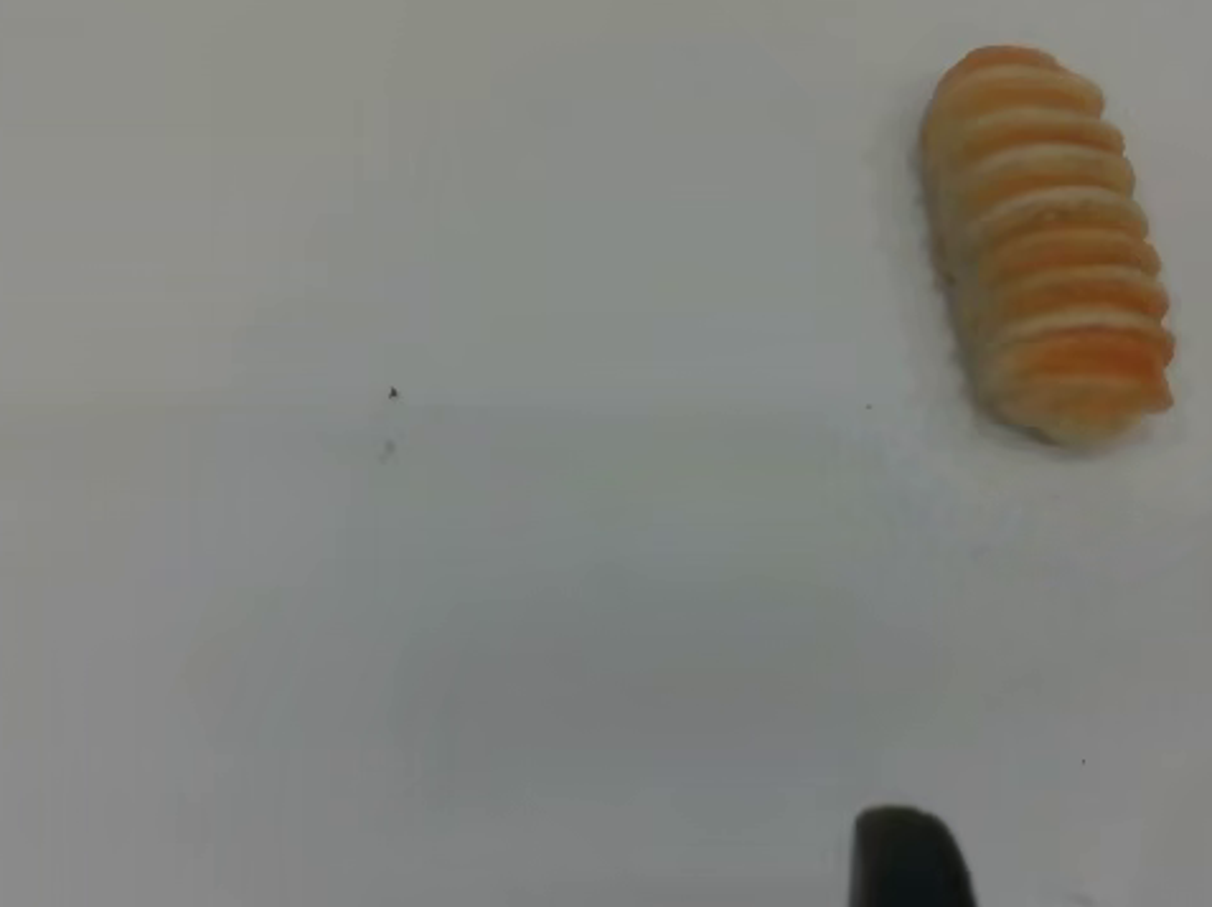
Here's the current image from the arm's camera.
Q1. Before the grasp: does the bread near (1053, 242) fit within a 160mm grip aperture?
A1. yes

